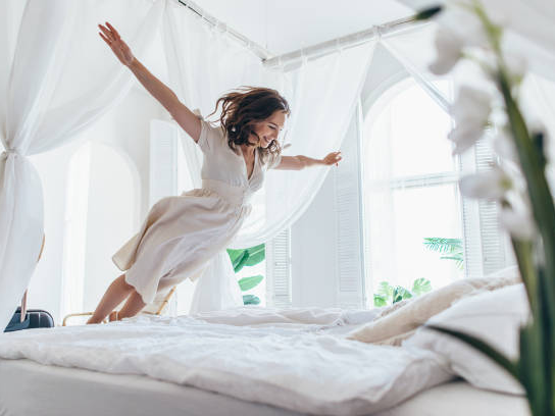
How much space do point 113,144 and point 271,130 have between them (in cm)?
296

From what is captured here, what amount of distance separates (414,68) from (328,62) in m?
0.72

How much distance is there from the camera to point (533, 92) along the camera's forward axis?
208 cm

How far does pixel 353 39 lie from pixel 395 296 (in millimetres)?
2902

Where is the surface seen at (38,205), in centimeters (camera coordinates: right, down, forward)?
(-95, -1, 199)

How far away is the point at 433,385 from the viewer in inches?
37.8

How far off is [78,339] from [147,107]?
4524mm

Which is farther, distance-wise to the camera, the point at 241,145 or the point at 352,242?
the point at 352,242

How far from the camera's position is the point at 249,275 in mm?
7340

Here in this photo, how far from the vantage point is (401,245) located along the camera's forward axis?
5926 millimetres

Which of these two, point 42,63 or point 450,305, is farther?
point 42,63

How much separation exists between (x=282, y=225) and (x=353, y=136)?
1172 mm

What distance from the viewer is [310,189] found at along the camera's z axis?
3.47 metres

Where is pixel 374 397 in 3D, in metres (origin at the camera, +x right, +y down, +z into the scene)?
(0.16, 0.30, 0.81)

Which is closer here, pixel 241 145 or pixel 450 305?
pixel 450 305

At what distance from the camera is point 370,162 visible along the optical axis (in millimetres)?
5211

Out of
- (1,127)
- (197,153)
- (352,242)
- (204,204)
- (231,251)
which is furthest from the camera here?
(231,251)

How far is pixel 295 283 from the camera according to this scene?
15.5 ft

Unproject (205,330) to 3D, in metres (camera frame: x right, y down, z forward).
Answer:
(-0.24, 0.41, 1.69)

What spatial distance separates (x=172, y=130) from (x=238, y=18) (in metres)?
1.70

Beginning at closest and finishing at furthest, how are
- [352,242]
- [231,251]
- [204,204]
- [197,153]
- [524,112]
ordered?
1. [524,112]
2. [204,204]
3. [197,153]
4. [352,242]
5. [231,251]

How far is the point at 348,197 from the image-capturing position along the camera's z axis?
427 cm

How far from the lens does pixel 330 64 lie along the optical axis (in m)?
3.57
